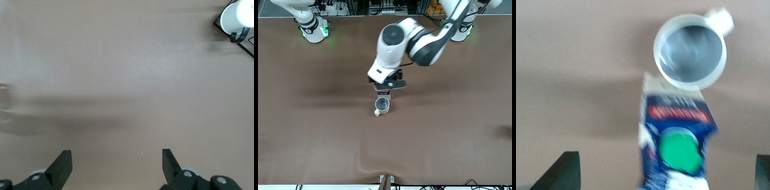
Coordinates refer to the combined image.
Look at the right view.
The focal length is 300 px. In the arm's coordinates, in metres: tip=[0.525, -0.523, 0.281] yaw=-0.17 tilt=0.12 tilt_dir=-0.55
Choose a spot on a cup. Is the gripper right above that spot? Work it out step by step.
Cup: at (690, 51)
Where the gripper would land: (661, 97)
Gap right in the picture ≈ 0.047 m
Gap up in the picture ≈ 0.036 m
Picture right, in the arm's axes = (cos(yaw), sin(yaw)) = (cos(-0.17), sin(-0.17)) = (0.986, -0.169)
Picture up, in the arm's axes = (-sin(yaw), cos(yaw)) = (0.169, 0.986)
Move = gap right × picture right + gap up × picture up = 0.047 × (0.986, -0.169) + 0.036 × (0.169, 0.986) = (0.052, 0.028) m
Target = tip + move = (0.525, -0.523) + (0.052, 0.028) = (0.577, -0.495) m
Length of the move = √(0.052² + 0.028²) = 0.059 m
Lined up (within 0.02 m)? 0.059 ≥ 0.02, so no
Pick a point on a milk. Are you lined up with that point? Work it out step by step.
Milk: at (675, 151)
Where the gripper would land: (661, 97)
Gap right in the picture ≈ 0.010 m
Gap up in the picture ≈ -0.031 m
Picture right, in the arm's axes = (cos(yaw), sin(yaw)) = (cos(-0.17), sin(-0.17)) = (0.986, -0.169)
Picture up, in the arm's axes = (-sin(yaw), cos(yaw)) = (0.169, 0.986)
Move = gap right × picture right + gap up × picture up = 0.010 × (0.986, -0.169) + (-0.031) × (0.169, 0.986) = (0.005, -0.032) m
Target = tip + move = (0.525, -0.523) + (0.005, -0.032) = (0.530, -0.555) m
Length of the move = √(0.005² + (-0.032)²) = 0.032 m
Lined up (within 0.02 m)? 0.032 ≥ 0.02, so no
